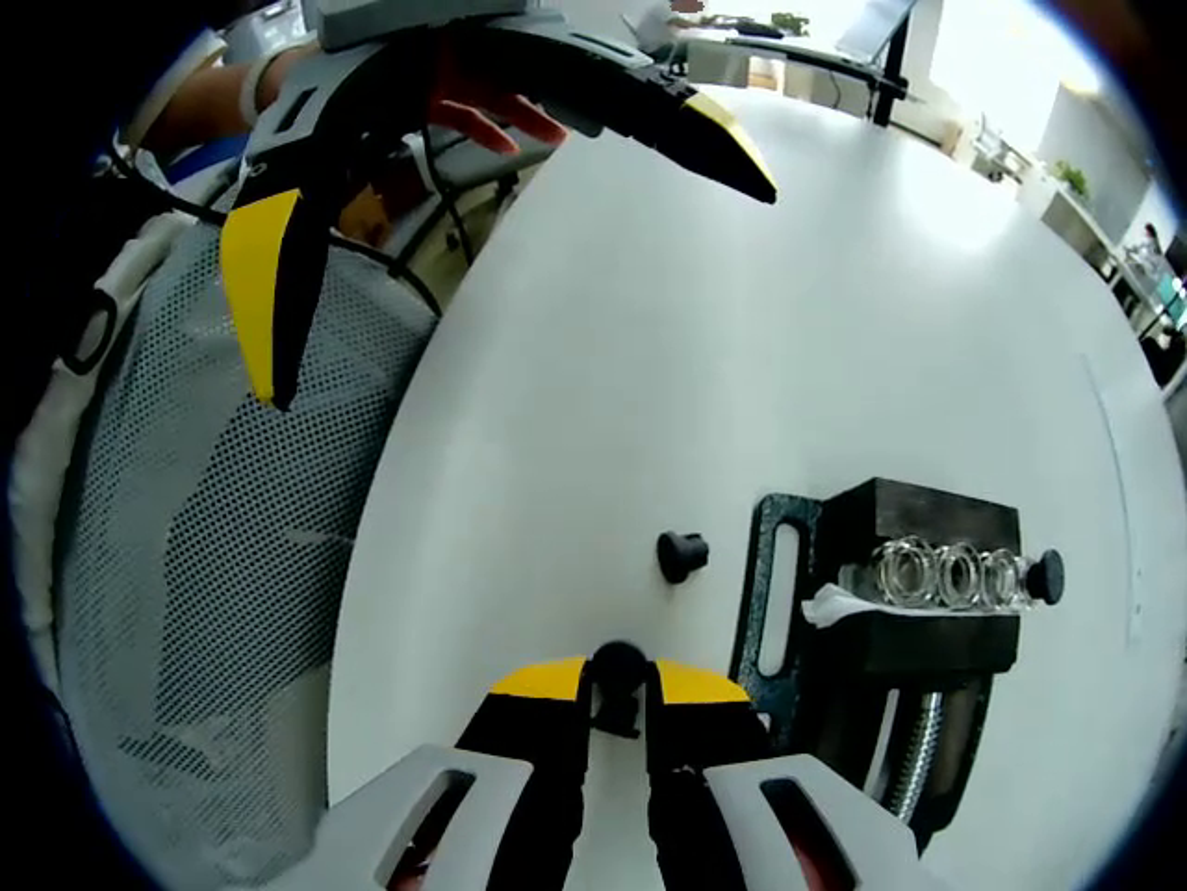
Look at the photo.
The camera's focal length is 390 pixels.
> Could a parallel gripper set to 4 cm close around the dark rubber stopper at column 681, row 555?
Yes.
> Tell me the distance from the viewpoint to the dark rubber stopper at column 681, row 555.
5 in.
